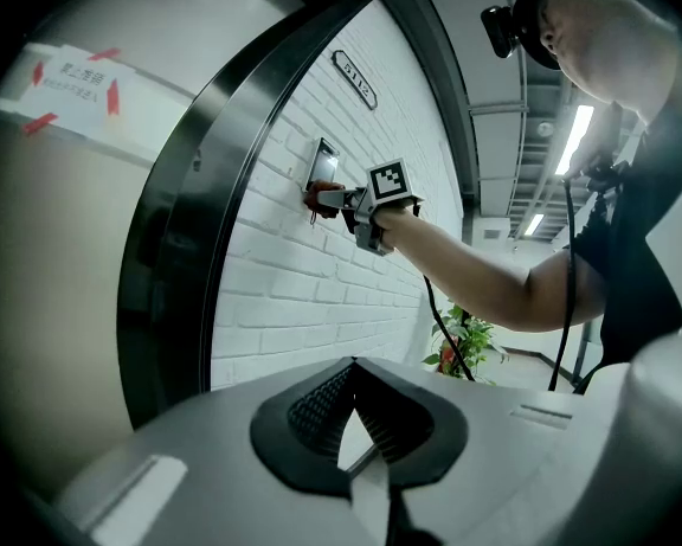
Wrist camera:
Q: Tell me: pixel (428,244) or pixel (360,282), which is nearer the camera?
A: pixel (428,244)
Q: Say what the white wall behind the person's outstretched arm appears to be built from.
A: It seems to be made of white-painted bricks or brick-style panels.
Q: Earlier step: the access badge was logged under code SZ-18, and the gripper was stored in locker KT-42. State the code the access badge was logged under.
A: The access badge was logged under code SZ-18.
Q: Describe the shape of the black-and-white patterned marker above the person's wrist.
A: The marker is square.
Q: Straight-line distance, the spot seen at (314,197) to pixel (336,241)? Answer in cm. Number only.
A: 16.3
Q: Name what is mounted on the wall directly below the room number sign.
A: A small device with a screen
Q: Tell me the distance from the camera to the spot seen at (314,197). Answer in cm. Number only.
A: 35.7
